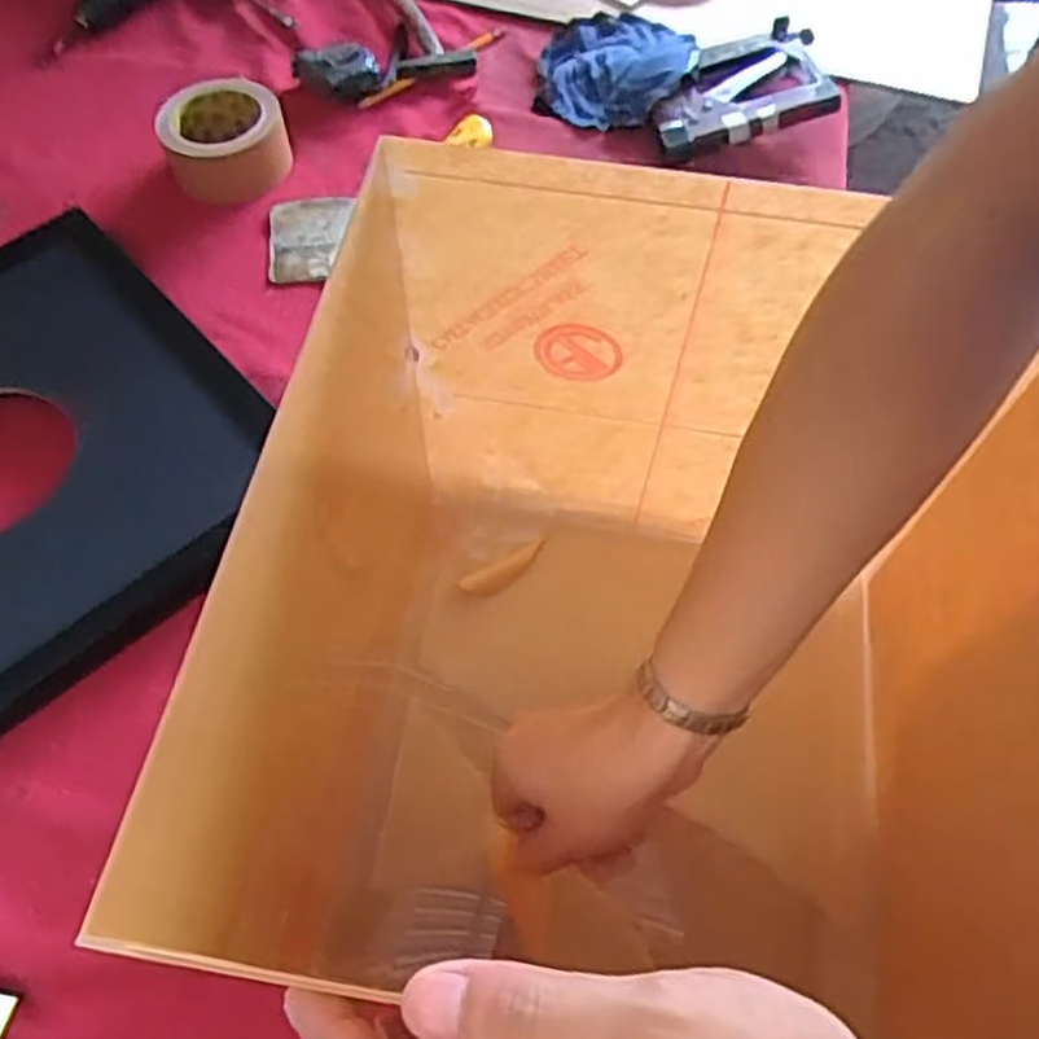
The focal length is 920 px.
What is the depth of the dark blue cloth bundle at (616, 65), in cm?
87.7
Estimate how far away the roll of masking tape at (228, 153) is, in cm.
80.6
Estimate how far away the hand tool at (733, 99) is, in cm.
84.9
